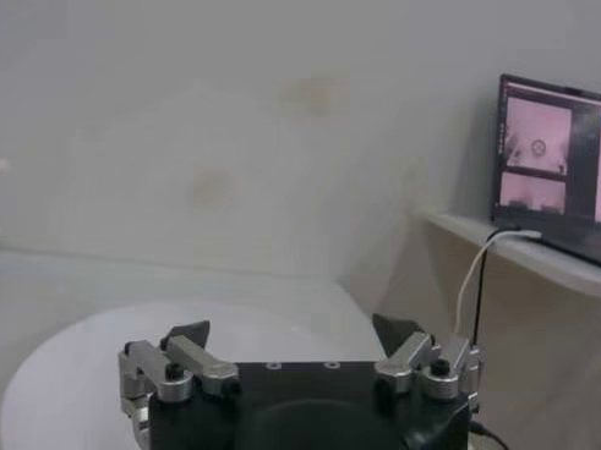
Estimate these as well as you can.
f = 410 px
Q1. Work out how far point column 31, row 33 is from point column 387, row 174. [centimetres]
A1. 60 centimeters.

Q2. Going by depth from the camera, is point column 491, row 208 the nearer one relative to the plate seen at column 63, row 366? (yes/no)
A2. No.

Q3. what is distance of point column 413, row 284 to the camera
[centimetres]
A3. 80 centimeters.

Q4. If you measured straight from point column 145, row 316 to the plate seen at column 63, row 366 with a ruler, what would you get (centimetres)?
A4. 11 centimeters.

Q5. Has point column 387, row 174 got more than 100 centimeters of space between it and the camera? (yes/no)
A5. No.

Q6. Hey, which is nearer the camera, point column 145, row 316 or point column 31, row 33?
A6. Point column 145, row 316.

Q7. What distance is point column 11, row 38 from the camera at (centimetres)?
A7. 56 centimeters.

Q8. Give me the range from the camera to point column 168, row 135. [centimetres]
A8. 63 centimeters.

